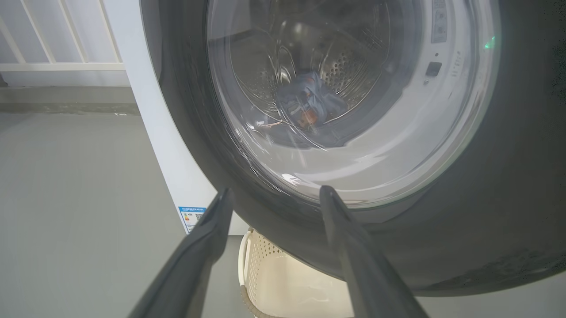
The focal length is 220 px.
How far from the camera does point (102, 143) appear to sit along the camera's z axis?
81.2 centimetres

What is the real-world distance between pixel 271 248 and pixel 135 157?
61.6 cm

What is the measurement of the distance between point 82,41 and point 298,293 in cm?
119.7

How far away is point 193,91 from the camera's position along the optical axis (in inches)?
11.87

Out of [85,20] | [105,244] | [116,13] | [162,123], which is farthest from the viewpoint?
[85,20]

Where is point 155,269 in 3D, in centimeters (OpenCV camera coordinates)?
(-28.9, 26.3, 47.5)

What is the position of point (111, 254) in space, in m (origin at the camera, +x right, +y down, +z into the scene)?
(-0.415, 0.244, 0.501)

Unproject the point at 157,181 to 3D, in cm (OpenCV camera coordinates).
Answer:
(-40.8, 8.9, 68.7)

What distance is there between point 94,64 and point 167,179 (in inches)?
33.45

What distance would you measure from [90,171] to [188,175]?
551 millimetres

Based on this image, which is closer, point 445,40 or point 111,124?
point 445,40

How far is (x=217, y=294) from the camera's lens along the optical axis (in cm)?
44.5

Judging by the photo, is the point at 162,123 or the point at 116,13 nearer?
the point at 116,13

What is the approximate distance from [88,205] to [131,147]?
0.266 m

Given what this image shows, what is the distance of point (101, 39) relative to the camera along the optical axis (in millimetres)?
817

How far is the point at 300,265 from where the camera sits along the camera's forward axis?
0.512m

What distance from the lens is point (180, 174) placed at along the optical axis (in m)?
0.419

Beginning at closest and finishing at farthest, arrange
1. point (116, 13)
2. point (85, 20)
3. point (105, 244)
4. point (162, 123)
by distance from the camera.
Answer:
1. point (116, 13)
2. point (162, 123)
3. point (105, 244)
4. point (85, 20)

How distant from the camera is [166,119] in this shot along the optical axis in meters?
0.348

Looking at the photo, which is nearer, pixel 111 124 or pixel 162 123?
pixel 162 123

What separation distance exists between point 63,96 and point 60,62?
0.151 metres

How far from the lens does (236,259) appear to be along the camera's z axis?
51.4cm

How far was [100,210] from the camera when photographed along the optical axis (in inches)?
23.73
